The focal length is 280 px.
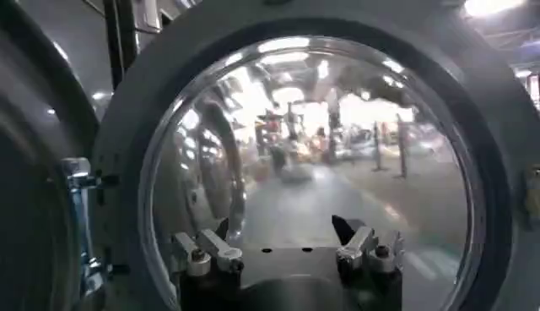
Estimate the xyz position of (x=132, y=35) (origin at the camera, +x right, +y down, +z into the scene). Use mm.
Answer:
(-271, -242, 554)

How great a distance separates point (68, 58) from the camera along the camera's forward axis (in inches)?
13.74

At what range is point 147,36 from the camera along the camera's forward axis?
57.2cm

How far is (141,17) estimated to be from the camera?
568 mm

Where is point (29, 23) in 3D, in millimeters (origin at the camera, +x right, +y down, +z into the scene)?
(-257, -142, 298)

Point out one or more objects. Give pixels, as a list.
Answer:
- door [126, 127]

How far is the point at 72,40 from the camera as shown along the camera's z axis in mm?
355

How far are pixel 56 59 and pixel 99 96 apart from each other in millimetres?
80

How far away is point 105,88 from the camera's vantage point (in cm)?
42.1

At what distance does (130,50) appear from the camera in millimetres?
554

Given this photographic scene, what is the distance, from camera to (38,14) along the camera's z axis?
0.307 meters

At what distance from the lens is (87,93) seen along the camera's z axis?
37.7 centimetres
